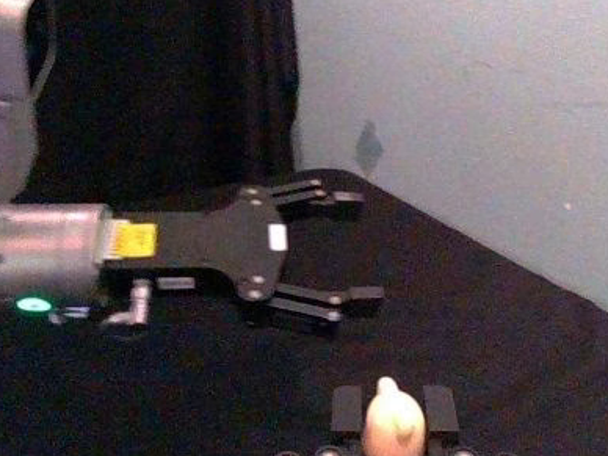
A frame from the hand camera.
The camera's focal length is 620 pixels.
1. Which is at less depth: the spot at 604,430 or the spot at 267,121?
the spot at 604,430
2. How far from the camera would you say the spot at 72,140 is? I need it in cm. Say it as you would aloud.
ninety-three centimetres
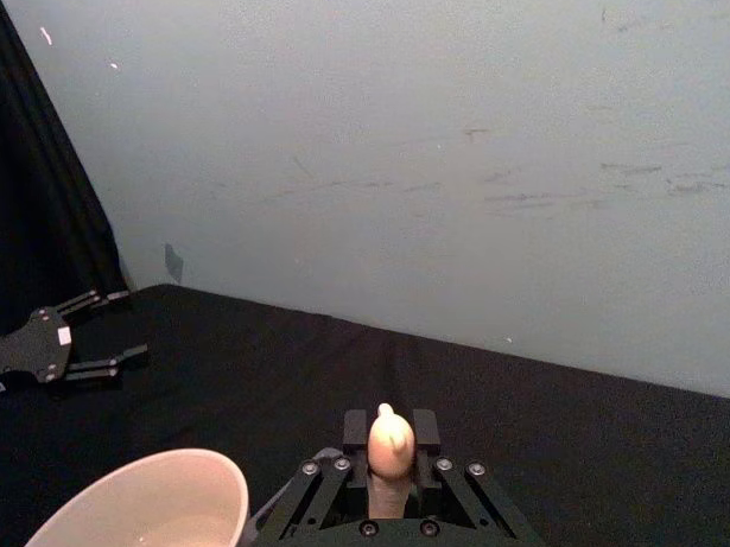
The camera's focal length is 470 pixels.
3. Which is at less depth: the spot at 100,519 or the spot at 459,199?
the spot at 100,519
4. How far from the camera would you say the spot at 452,345 is? I need it in cm. Say it as you would aloud.
forty-nine centimetres
